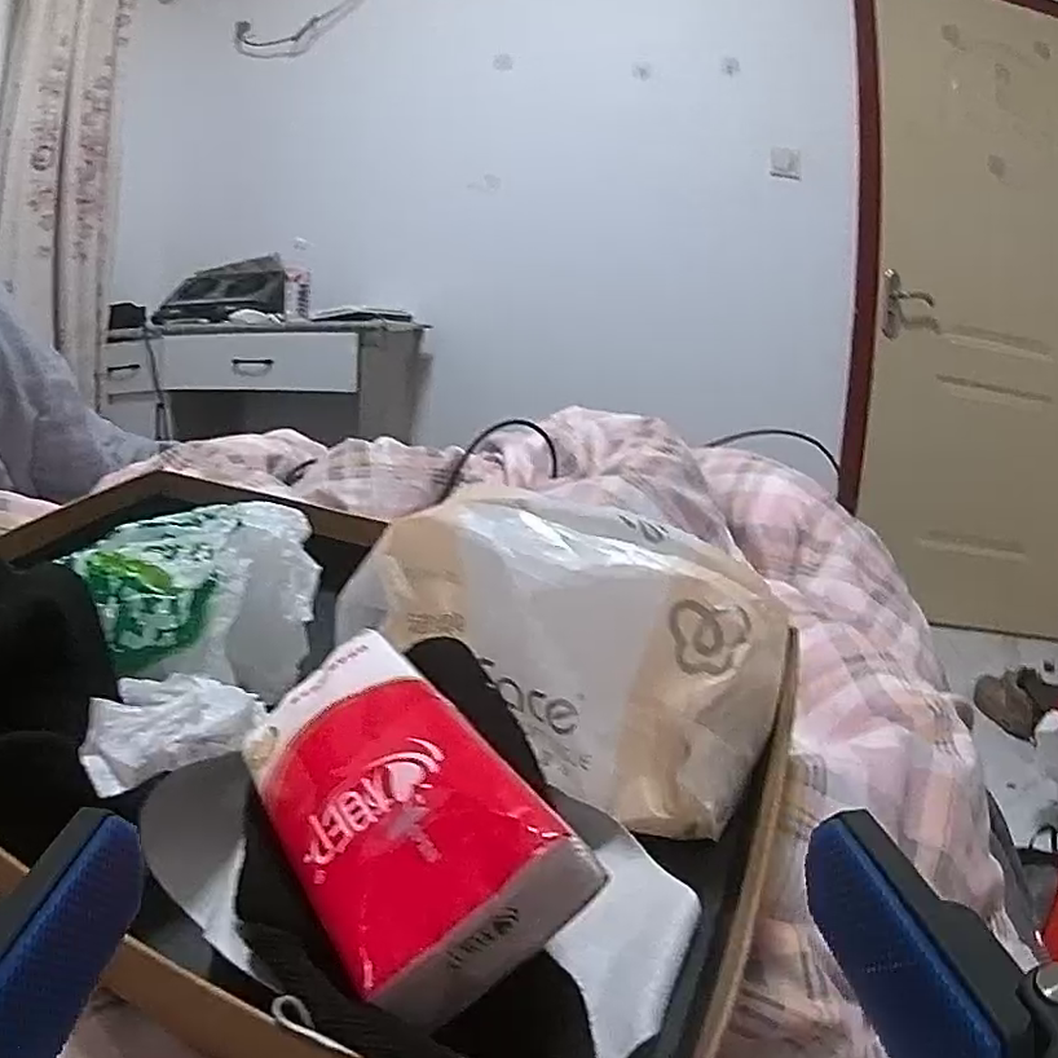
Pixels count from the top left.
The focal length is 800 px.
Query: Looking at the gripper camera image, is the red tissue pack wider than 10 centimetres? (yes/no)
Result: No.
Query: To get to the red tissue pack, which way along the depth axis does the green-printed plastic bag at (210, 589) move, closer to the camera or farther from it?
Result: closer
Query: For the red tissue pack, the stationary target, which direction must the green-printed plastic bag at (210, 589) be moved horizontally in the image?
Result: right
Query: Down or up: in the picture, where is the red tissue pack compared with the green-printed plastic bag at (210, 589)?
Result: down
